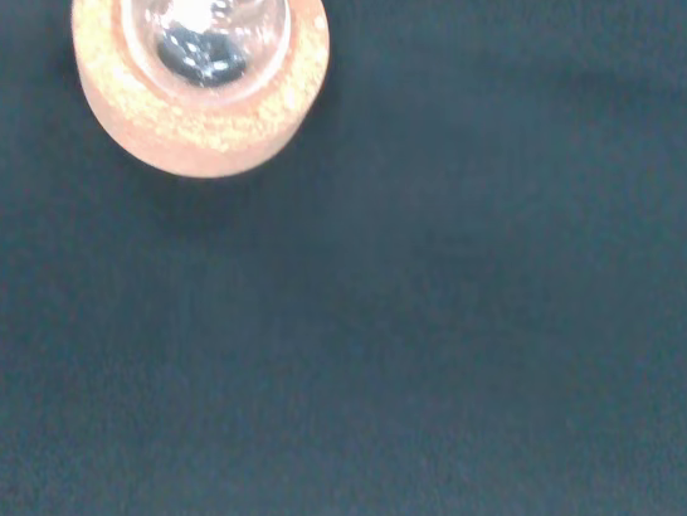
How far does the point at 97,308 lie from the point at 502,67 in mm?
172

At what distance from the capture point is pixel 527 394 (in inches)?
10.71

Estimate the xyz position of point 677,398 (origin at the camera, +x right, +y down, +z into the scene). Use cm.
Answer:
(12.2, 5.1, 28.7)

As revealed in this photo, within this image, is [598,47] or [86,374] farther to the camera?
[598,47]

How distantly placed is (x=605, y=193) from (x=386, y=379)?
0.113m

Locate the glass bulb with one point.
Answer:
(206, 25)

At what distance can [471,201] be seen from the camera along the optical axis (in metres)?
0.281

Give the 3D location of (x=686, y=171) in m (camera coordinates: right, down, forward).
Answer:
(0.135, -0.034, 0.307)

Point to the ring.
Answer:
(201, 63)

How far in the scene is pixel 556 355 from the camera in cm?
27.8

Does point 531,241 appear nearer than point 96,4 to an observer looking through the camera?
No

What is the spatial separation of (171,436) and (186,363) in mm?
23

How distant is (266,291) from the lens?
0.255 m

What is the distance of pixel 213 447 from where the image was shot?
9.50 inches

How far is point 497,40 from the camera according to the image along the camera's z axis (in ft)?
0.971

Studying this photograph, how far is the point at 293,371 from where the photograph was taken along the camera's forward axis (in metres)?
0.252

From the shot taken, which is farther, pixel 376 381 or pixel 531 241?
pixel 531 241

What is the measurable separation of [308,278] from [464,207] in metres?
0.065

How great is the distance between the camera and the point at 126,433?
0.236 metres
